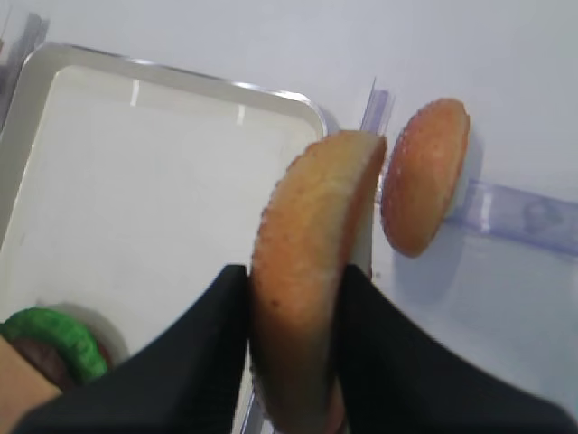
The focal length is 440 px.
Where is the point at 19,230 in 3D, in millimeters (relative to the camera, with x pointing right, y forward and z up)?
(-226, 369, -22)

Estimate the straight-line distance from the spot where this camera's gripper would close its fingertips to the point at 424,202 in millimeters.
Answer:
118

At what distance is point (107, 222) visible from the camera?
0.353m

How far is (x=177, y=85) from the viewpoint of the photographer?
0.344m

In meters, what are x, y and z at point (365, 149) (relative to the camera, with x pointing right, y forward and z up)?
(0.019, 0.116, 0.014)

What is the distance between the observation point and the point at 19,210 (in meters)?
0.370

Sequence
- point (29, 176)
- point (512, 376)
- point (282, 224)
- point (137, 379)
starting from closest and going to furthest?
point (137, 379) → point (282, 224) → point (512, 376) → point (29, 176)

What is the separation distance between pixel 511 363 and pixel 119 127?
33.3 cm

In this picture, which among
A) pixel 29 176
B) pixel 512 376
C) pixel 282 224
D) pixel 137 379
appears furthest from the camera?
pixel 29 176

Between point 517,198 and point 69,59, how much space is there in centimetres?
35.7

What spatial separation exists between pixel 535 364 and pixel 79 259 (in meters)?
0.337

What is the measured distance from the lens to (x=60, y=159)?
366 millimetres

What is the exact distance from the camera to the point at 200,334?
82mm

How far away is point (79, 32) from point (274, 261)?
0.358 m

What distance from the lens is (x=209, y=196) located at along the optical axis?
1.104 feet

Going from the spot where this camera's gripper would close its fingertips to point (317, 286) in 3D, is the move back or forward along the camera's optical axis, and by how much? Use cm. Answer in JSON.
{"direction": "back", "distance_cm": 2.5}

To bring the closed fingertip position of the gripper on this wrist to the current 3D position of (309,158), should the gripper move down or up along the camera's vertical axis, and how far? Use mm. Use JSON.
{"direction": "up", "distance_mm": 37}

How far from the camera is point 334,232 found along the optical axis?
10.1 centimetres

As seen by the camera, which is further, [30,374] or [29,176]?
[29,176]

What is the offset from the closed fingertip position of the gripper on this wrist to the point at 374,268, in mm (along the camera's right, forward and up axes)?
(58, 186, -21)

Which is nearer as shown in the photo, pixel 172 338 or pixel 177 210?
pixel 172 338

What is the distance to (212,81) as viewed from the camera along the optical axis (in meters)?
0.322

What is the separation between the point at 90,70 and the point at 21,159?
94 millimetres

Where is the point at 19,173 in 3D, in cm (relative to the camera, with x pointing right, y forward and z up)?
(-22.7, 37.0, 2.5)

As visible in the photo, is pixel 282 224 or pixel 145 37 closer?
pixel 282 224

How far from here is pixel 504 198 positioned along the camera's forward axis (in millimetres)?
293

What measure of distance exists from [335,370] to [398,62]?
259mm
